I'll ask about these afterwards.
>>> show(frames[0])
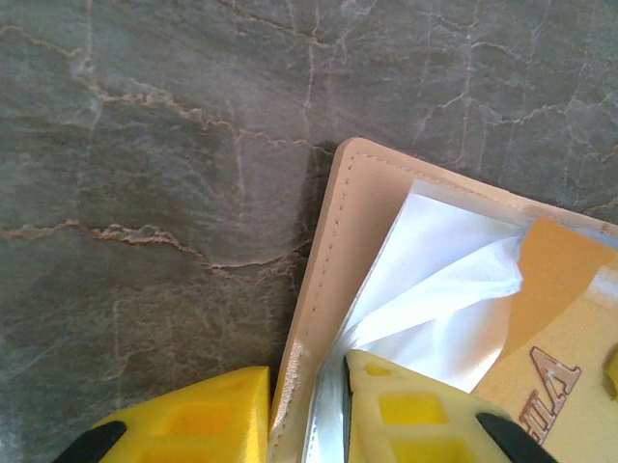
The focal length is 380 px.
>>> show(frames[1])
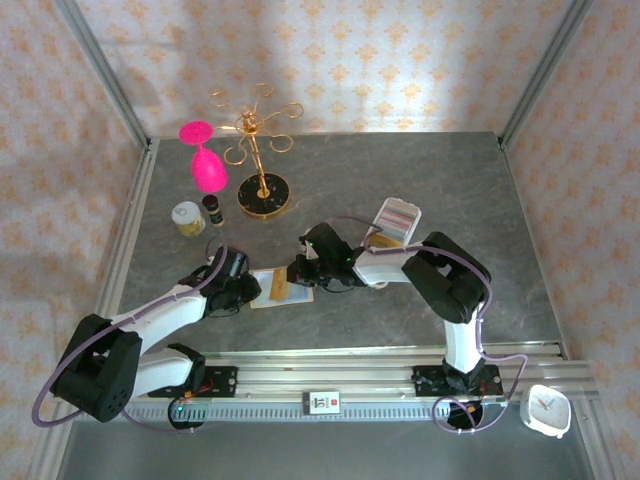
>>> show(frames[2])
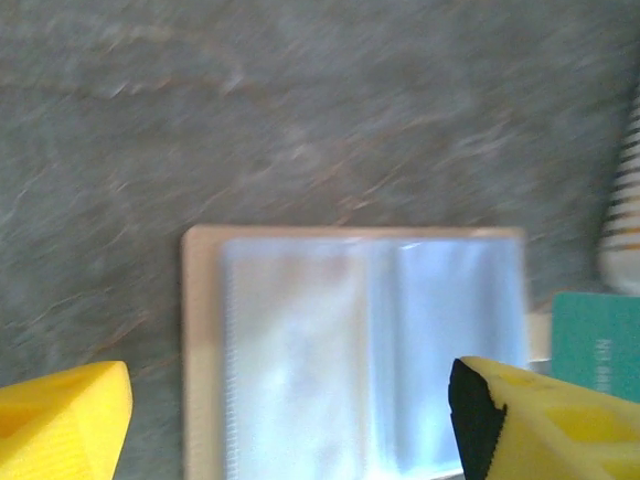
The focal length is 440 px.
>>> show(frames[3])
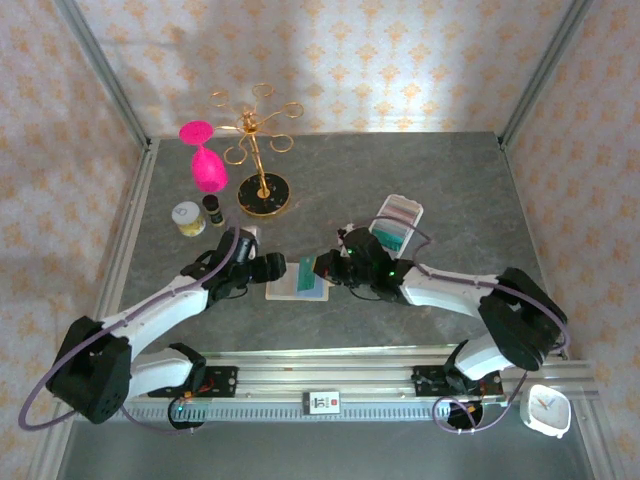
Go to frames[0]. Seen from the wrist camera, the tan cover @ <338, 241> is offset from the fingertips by 0.007 metres to the right.
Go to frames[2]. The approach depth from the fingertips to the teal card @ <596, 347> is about 0.018 metres.
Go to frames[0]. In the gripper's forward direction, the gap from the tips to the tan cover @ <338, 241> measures 0.013 metres.
